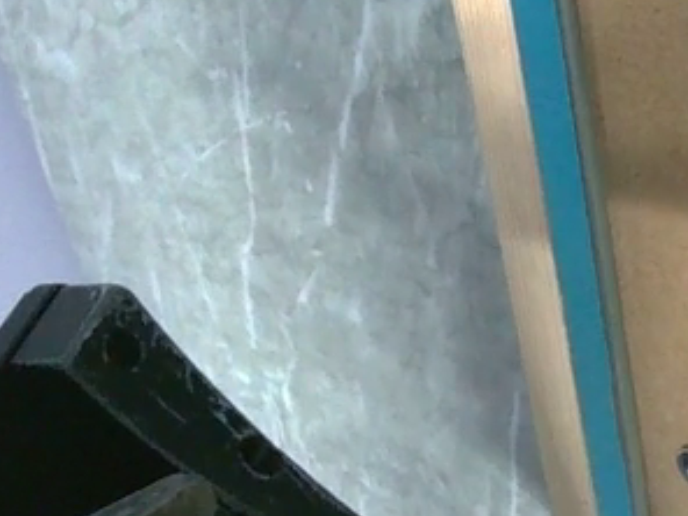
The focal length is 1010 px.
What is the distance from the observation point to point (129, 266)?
0.48 metres

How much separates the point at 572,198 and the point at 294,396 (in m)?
0.21

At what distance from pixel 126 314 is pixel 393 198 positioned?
75mm

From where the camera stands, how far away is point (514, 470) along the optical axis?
234mm

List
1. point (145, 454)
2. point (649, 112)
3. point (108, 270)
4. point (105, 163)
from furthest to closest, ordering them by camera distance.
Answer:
point (108, 270), point (105, 163), point (145, 454), point (649, 112)

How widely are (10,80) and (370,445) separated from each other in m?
0.32

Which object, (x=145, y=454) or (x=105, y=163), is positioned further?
(x=105, y=163)

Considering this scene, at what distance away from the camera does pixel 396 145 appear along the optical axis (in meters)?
0.23

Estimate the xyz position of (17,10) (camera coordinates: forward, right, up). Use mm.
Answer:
(468, -133, 102)

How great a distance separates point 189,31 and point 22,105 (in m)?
0.26

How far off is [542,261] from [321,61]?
0.10m

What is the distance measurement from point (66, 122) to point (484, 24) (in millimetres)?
339

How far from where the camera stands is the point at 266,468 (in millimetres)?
196

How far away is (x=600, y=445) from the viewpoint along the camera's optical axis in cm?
17.2

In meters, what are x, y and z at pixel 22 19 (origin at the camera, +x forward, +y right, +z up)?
(0.470, -0.132, 0.098)

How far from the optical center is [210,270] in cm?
37.7

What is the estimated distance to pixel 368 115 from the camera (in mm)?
234

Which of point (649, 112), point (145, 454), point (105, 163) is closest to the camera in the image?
point (649, 112)

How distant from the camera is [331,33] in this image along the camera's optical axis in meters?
0.23

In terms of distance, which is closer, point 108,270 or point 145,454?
point 145,454

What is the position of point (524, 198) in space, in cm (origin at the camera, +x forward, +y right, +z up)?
(16.9, 3.0, 1.0)

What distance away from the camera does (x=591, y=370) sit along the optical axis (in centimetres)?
16.7
